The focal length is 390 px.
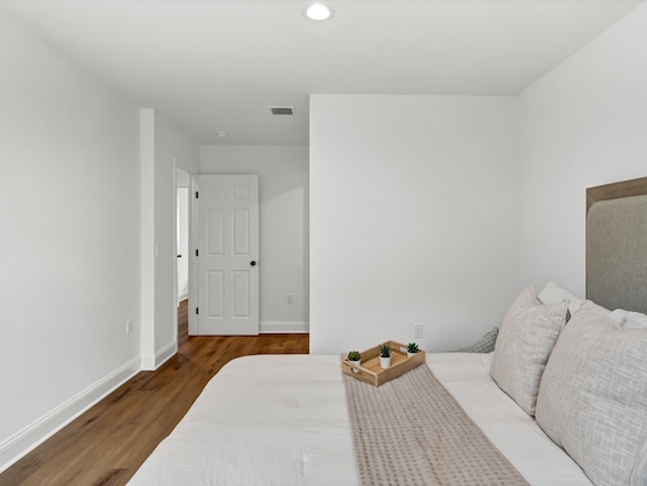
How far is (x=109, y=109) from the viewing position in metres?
3.16

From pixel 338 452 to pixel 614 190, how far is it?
1992 mm

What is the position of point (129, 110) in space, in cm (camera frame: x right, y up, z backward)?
(-170, 115, -347)

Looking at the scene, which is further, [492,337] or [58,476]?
[492,337]

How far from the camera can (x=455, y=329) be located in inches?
131

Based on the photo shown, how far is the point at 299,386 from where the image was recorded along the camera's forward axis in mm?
1814

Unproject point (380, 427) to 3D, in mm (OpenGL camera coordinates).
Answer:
(209, -675, -1428)

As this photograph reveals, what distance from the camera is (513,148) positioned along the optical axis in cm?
330

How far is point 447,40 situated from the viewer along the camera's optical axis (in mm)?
2324

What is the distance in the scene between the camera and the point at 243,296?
5023 mm

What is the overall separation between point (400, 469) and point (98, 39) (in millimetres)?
2724

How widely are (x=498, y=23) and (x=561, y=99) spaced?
87 centimetres

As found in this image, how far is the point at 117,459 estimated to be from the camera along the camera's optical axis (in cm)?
221

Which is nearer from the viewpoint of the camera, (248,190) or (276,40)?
(276,40)

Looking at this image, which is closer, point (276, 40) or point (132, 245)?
point (276, 40)

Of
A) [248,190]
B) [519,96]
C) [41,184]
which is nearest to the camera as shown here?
[41,184]

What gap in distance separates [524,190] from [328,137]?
169cm

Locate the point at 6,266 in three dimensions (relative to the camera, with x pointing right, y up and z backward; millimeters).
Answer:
(-1684, -127, -2126)

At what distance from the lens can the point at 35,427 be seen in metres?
2.33

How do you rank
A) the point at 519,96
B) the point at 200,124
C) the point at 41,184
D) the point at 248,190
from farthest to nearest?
the point at 248,190
the point at 200,124
the point at 519,96
the point at 41,184

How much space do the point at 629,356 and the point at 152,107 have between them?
3.85 meters

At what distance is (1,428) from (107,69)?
231cm

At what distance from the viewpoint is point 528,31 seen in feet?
7.25
